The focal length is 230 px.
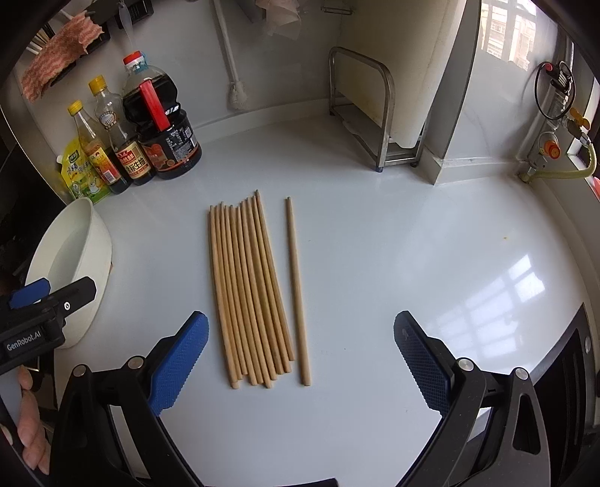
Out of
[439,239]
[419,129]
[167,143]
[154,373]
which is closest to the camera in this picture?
[154,373]

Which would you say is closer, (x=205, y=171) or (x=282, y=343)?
(x=282, y=343)

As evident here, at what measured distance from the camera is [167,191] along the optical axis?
14.11 inches

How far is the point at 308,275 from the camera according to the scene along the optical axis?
0.257 meters

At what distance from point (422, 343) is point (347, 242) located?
20.1 cm

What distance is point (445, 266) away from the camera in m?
0.247

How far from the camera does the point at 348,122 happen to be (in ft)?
1.228

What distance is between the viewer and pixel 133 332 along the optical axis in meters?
0.232

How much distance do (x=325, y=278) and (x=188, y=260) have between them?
17.9 cm

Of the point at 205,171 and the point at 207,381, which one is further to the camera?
the point at 205,171

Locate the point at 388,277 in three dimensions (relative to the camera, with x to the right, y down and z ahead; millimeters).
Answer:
(99, 25, 248)

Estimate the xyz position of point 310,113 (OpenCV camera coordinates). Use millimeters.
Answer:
(19, -305, 431)

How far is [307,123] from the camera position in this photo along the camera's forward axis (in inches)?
16.64

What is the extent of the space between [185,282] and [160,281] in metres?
0.042

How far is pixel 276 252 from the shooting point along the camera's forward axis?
0.903 feet

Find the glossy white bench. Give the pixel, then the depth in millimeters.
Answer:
(394, 262), 256 millimeters

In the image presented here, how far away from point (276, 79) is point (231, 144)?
6.42 inches

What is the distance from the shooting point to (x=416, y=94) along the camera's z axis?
194 mm
